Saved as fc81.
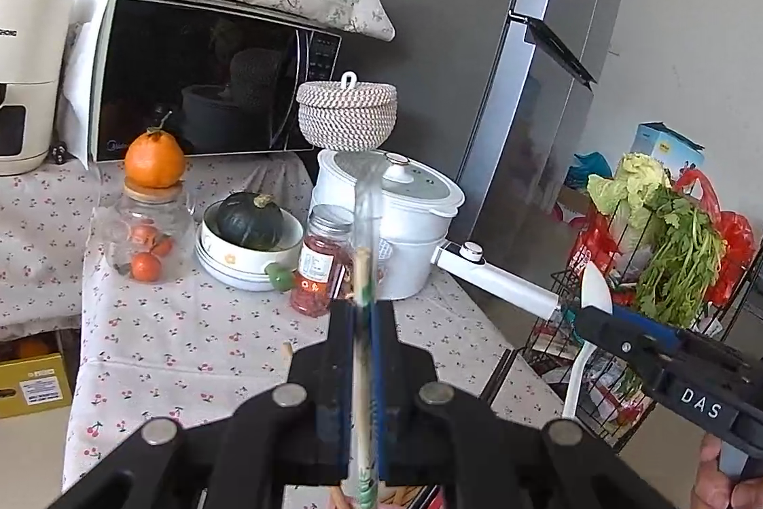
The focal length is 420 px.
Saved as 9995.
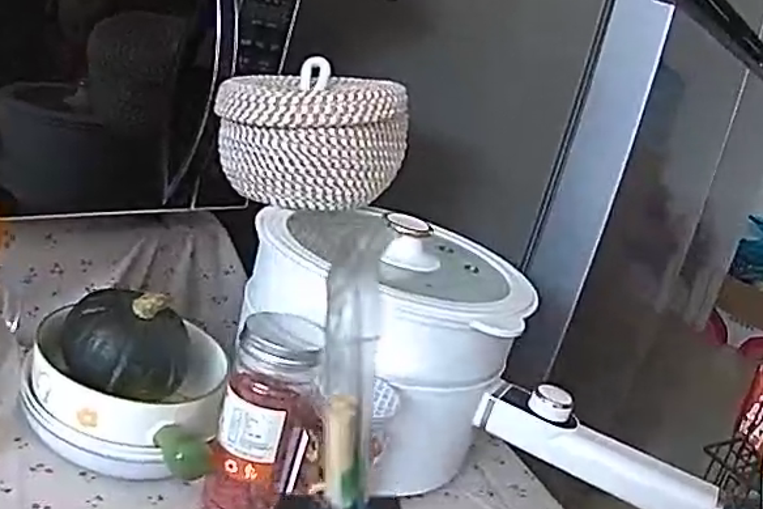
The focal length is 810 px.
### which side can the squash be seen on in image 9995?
left

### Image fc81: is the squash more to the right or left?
left

